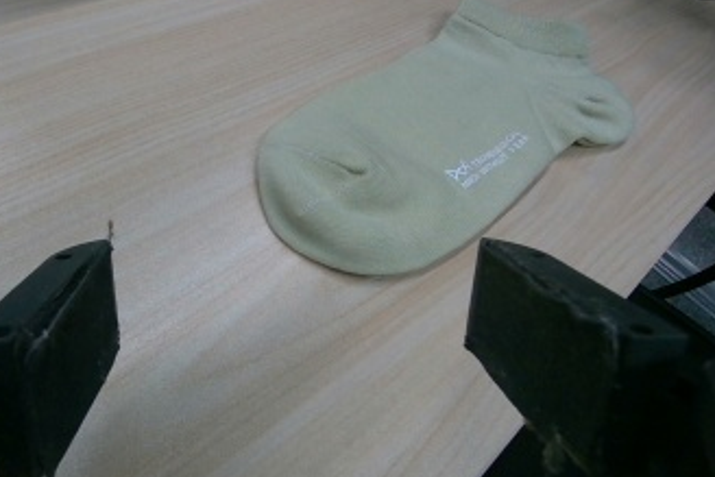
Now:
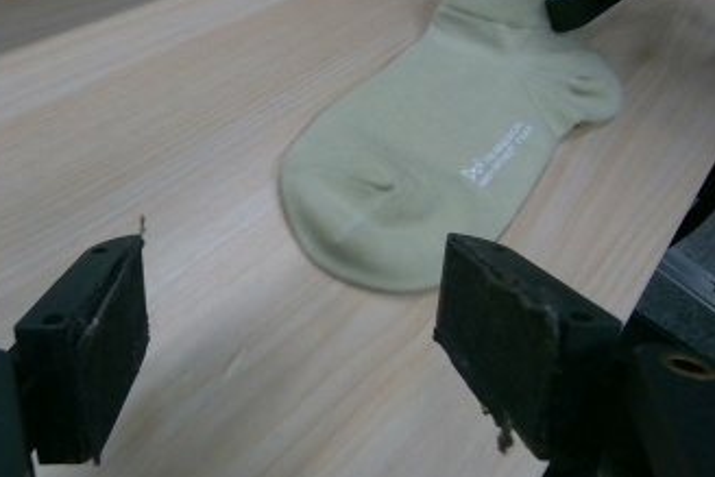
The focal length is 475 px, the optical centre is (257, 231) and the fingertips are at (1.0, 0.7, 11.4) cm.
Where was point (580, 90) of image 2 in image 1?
[588, 110]
